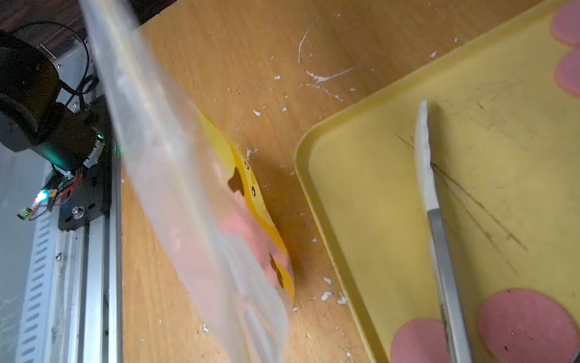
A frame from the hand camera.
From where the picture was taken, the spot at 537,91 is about 25 centimeters away.
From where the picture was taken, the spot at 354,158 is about 27 centimeters away.
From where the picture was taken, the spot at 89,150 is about 37 centimeters away.
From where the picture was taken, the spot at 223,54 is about 41 centimeters away.
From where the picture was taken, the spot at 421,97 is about 28 centimeters away.
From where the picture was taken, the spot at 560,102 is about 25 centimeters away.
